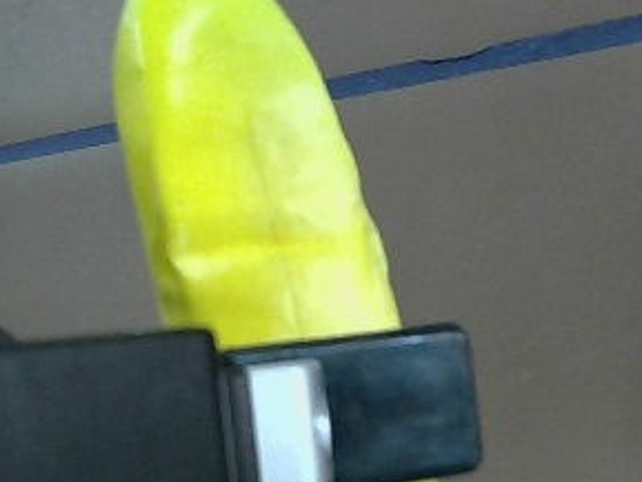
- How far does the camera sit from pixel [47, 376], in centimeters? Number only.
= 9.7
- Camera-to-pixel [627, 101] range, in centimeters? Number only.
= 37.0
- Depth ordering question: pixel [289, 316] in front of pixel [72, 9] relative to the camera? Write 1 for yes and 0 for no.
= 1
